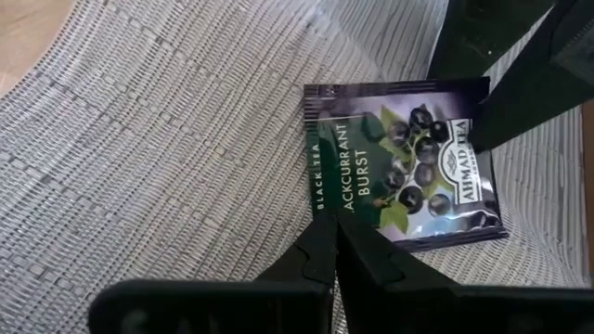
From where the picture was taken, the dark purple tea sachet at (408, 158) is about 0.122 meters away.
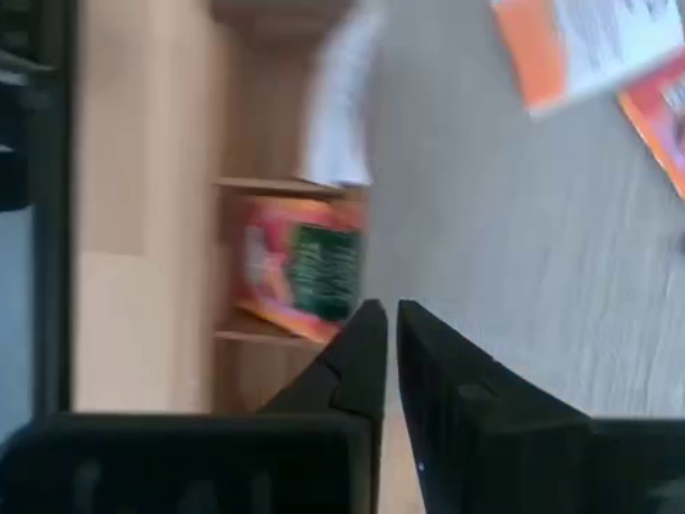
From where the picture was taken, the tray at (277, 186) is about 0.226 meters away.
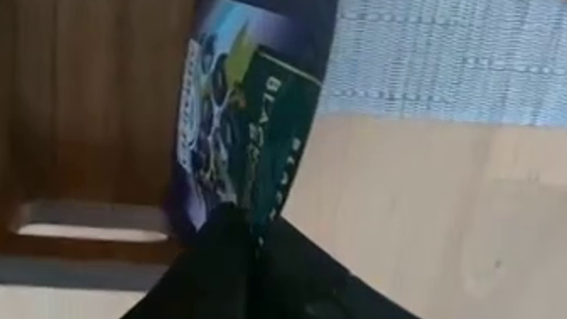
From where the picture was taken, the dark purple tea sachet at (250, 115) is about 0.103 meters away.
